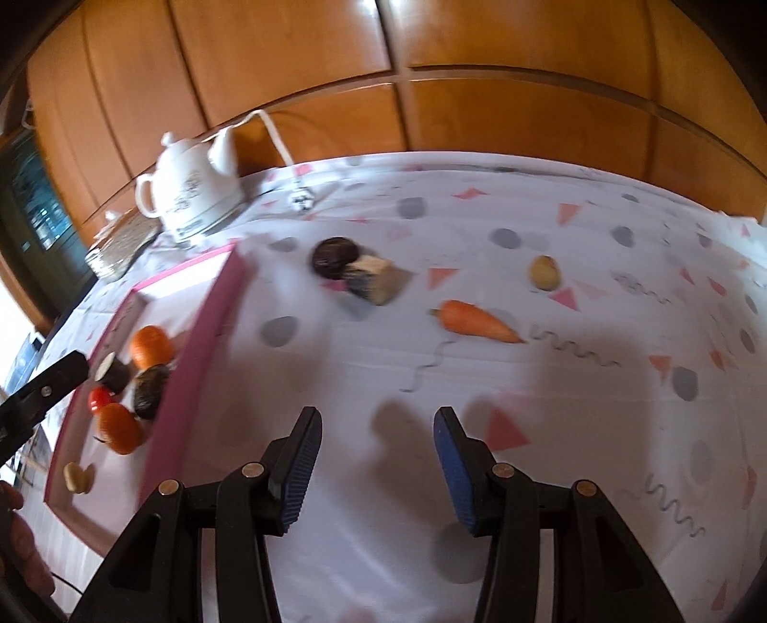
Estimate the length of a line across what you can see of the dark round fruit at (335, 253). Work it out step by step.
True size ≈ 4.0 cm
Edge pixels: (318, 275), (348, 238)
Size in the image = √((348 − 318)² + (275 − 238)²) = 48 px
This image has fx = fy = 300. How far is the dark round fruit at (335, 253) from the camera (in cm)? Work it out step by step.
Distance = focal length × true size / size in the image = 300 × 4.0 / 48 = 25.0 cm
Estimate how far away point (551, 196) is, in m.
0.29
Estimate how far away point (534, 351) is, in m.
0.17
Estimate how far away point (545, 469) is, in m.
0.12
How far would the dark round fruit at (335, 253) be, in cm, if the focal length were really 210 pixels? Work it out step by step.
Distance = focal length × true size / size in the image = 210 × 4.0 / 48 = 17.5 cm
